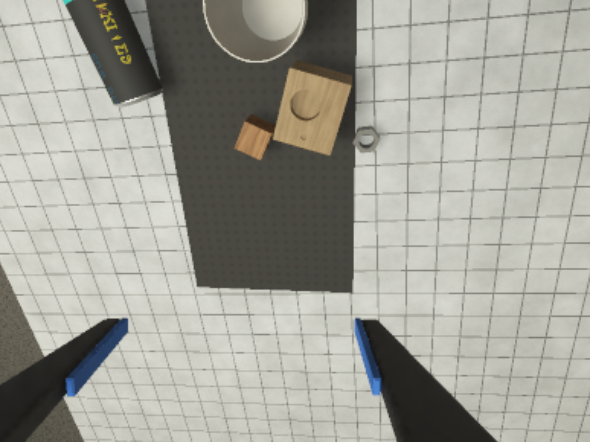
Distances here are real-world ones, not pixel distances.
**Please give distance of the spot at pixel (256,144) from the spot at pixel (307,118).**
~6.6 cm

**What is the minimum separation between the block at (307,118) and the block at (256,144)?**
~0.6 cm

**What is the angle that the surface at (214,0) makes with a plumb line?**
~3 deg

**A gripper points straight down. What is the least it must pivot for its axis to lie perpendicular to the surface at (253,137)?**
~0 deg

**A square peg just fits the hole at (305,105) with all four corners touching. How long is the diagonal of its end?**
~3.0 cm

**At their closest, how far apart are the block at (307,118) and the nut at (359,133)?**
~2.1 cm

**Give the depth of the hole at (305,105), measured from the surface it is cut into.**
~1.1 cm

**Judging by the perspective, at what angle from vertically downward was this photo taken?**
~29 deg

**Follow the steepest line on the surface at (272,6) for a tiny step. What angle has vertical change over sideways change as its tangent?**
~0 deg

